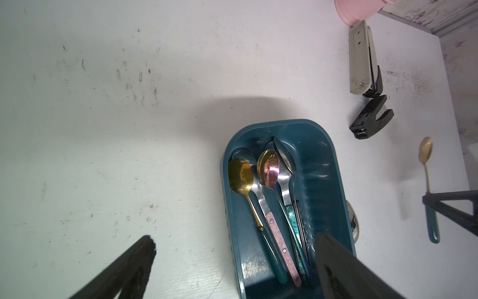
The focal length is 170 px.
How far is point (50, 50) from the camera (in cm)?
19.8
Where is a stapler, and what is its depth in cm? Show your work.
Pixel: (366, 76)
Endpoints: (371, 31), (371, 135)
Size in the image = 135 - 31 = 104 px
Real size ≈ 22.2 cm
Depth = focal length * real size / size in the image = 170 * 22.2 / 104 = 36.3 cm
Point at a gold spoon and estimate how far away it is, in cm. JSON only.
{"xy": [432, 225], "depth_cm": 30.8}
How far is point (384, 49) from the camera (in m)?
0.424
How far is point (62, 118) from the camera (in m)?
0.194
